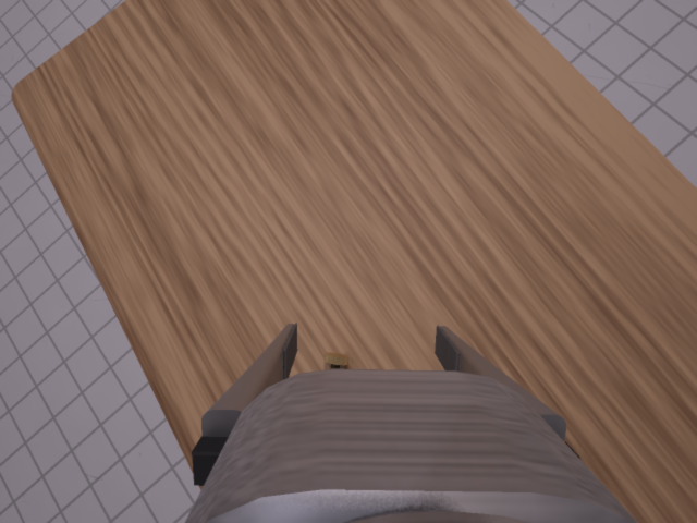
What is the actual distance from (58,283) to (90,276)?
27mm

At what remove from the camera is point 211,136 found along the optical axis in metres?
0.24

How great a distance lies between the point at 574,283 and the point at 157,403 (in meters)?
0.27

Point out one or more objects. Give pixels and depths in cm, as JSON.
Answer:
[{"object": "bolt", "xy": [335, 360], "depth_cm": 18.9}]

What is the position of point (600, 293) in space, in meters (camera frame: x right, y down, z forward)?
(0.141, 0.018, 0.186)

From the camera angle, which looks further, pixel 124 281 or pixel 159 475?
pixel 124 281

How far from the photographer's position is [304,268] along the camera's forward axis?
0.704 ft

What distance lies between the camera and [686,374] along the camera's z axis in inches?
6.88

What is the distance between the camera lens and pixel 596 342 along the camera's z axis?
0.18m

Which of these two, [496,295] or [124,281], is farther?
[124,281]

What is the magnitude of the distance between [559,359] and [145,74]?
345 millimetres

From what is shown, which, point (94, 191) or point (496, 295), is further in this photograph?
point (94, 191)

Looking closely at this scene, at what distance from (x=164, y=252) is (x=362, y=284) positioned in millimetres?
140

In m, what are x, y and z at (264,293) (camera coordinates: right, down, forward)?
(-0.055, 0.021, 0.216)

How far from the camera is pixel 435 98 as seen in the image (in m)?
0.22

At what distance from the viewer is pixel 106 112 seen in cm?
25.7

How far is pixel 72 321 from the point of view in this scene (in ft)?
0.77

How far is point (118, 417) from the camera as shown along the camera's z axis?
0.22 m
